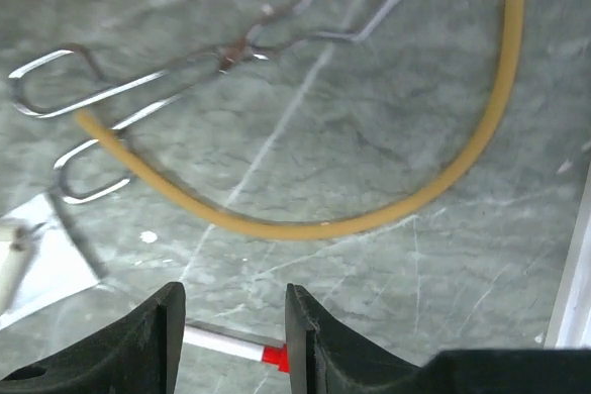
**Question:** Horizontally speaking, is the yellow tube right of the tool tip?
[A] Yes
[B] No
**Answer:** A

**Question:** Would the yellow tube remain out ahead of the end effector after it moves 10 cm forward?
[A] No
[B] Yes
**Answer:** A

